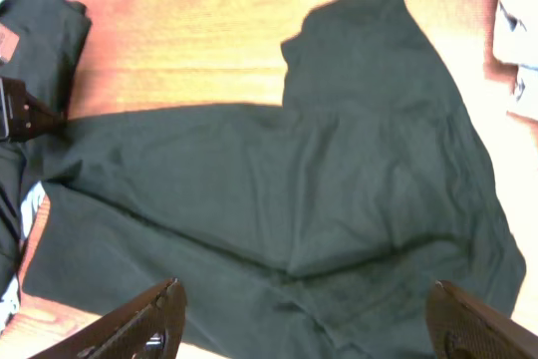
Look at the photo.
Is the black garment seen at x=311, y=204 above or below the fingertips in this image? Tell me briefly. In the image, the black garment seen at x=311, y=204 is above the fingertips.
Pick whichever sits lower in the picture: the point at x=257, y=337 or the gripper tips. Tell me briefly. The point at x=257, y=337 is lower in the picture.
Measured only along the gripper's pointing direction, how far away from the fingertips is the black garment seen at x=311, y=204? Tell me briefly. Approx. 9.7 inches.
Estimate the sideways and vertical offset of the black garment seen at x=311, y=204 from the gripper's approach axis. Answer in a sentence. You'd move 0.2 inches to the right and 4.2 inches down.
